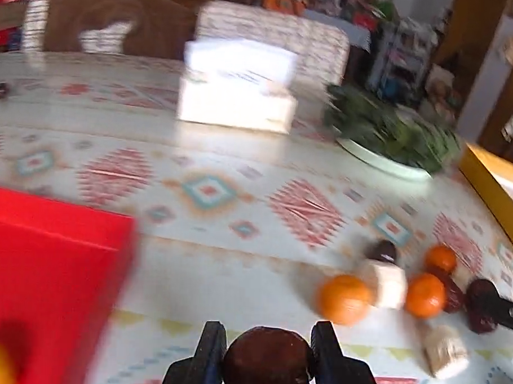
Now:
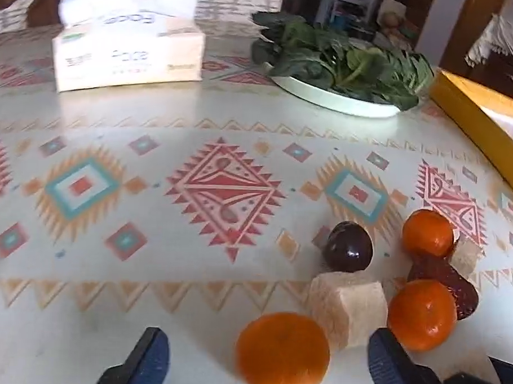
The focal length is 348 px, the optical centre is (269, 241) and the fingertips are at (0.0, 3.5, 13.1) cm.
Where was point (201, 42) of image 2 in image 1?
[290, 104]
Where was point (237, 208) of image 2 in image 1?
[314, 223]
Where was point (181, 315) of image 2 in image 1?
[282, 275]
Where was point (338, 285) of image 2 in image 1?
[377, 265]
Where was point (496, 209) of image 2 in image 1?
[494, 254]
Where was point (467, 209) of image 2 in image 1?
[470, 250]
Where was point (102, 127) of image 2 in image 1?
[216, 154]
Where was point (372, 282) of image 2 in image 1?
[398, 270]
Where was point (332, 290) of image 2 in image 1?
[373, 268]
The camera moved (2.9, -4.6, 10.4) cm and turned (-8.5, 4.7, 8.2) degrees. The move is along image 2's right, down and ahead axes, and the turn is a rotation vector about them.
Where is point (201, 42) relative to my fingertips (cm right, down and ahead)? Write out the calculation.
Match in image 1: (290, 104)
Lens distortion: too large to triangulate
Depth: about 27.5 cm
Right of the camera: about -6.2 cm
Down from the camera: about -18.1 cm
From the fingertips = (right, down, depth) - fingertips = (-6.2, -18.1, 27.5) - (0.0, 3.5, 13.1) = (-6.2, -21.6, 14.4) cm
Is that point where the fingertips would close? no
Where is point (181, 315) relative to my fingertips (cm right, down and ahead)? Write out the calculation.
Match in image 1: (282, 275)
Lens distortion: small
With the camera's turn undone = (282, 275) rotated by (8.5, -4.7, -8.2) degrees = (254, 223)
Parallax in y = 223 - 315 = -92 px
Pixels from centre = 223 - 241 = -18 px
Depth = (focal length * move down - pixels from centre * move ahead) / parallax = (348 * (-4.6) - (-18) * 10.4) / (-92) = (-1600.8 - (-187.2)) / (-92) = -1413.6 / (-92) = 15.4 cm
Right of the camera: about -4.0 cm
Down from the camera: about 3.4 cm
From the fingertips = (right, down, depth) - fingertips = (-4.0, 3.4, 15.4) - (0.0, 3.5, 13.1) = (-4.0, -0.1, 2.3) cm
Is that point where the fingertips would close? no
